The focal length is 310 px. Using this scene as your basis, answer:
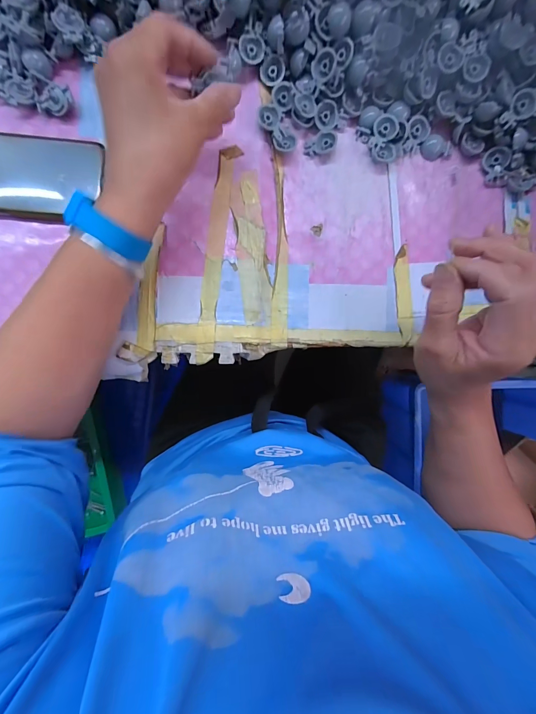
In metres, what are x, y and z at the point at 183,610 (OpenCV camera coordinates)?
(-0.047, 0.141, 0.173)

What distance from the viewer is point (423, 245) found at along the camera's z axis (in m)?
0.330

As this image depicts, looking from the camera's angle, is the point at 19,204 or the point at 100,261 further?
the point at 19,204

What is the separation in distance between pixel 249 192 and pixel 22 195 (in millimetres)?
216

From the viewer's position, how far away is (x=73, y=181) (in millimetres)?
300

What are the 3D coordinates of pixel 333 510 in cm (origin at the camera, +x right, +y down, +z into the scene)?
(5.3, 12.5, 25.3)

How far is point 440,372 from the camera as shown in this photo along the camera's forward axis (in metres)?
0.247

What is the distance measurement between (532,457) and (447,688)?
0.814 metres

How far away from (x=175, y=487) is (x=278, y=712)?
15.9 centimetres

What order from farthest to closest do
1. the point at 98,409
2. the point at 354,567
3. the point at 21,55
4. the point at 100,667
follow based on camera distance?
the point at 98,409 > the point at 21,55 > the point at 354,567 > the point at 100,667

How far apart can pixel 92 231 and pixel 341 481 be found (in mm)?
286

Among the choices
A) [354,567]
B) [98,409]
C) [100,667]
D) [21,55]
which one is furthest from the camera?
[98,409]

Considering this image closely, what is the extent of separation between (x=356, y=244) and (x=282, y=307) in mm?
103

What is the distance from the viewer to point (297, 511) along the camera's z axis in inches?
10.00

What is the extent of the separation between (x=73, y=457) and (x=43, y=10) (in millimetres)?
397

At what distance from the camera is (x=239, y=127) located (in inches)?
12.43

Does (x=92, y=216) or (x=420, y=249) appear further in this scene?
(x=420, y=249)

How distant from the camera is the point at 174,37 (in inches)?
8.70

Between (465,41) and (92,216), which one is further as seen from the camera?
(465,41)

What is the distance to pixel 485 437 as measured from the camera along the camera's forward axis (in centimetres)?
30.2

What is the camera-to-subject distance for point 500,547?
27.5cm

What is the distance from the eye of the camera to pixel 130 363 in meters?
0.313

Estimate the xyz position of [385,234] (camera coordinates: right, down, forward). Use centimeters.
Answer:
(12.5, -13.1, 33.3)
